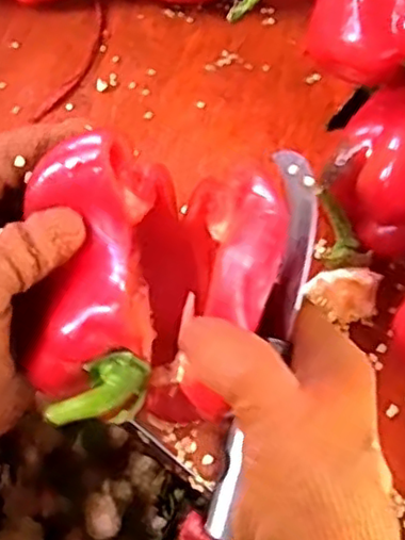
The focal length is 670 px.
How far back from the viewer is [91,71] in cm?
43.3

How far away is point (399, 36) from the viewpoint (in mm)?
344

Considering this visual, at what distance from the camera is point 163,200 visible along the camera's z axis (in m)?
0.310

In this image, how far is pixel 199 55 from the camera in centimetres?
44.4

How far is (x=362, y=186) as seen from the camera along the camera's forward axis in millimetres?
360

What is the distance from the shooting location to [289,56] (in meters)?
0.454

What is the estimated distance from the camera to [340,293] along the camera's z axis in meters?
0.362

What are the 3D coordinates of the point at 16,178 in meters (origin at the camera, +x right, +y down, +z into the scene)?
(-0.080, -0.039, 0.281)

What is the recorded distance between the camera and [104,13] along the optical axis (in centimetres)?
45.4

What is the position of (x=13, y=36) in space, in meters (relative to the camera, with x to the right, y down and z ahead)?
(-0.128, -0.157, 0.440)

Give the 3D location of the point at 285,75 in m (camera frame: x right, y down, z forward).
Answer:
(0.050, -0.125, 0.448)

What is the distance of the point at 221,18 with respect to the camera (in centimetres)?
45.9
